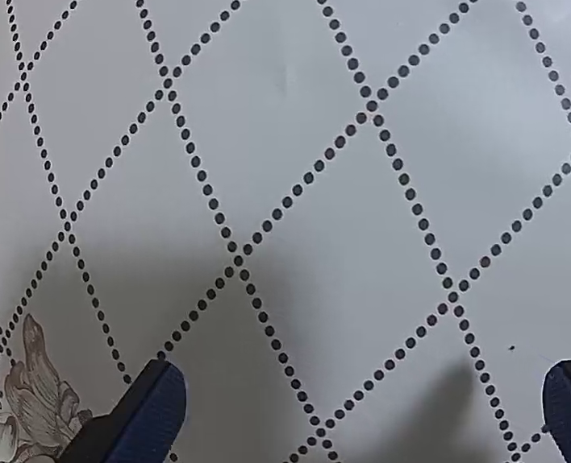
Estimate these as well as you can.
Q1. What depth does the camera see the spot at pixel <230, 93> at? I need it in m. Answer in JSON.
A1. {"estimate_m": 0.170}

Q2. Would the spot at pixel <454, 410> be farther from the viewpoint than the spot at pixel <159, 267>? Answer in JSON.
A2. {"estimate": false}

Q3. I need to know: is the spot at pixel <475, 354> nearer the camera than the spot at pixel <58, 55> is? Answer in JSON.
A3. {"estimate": true}

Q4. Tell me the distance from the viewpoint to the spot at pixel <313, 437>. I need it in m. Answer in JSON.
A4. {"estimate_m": 0.166}

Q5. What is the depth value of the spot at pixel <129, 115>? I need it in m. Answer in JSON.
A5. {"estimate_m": 0.180}

